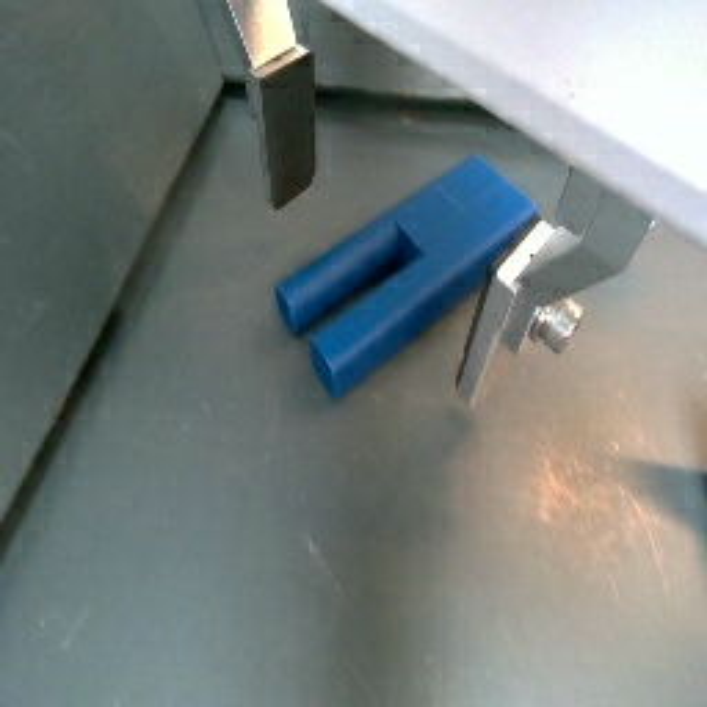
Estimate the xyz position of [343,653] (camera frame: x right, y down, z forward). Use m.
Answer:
(0.000, 0.059, 0.114)

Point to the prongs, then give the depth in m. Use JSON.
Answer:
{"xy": [363, 332], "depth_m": 0.143}

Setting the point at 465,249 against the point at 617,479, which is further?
the point at 465,249

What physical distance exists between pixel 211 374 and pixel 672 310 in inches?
6.91

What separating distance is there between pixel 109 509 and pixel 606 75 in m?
0.147

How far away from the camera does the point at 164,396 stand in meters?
0.151

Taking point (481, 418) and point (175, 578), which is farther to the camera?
point (481, 418)

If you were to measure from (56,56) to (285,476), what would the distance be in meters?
0.147

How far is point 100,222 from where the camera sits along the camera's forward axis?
0.162 meters

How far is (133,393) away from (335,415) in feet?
0.235

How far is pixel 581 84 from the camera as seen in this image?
62 millimetres

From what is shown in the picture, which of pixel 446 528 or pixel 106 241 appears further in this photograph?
pixel 106 241

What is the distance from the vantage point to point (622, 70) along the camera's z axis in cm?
6.0

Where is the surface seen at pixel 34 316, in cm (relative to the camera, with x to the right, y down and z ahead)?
(-10.1, -1.0, 14.0)

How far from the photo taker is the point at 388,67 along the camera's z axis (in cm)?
21.8

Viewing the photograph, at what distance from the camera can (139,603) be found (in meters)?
0.120

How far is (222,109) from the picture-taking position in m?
0.233

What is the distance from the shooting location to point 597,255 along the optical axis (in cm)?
9.2
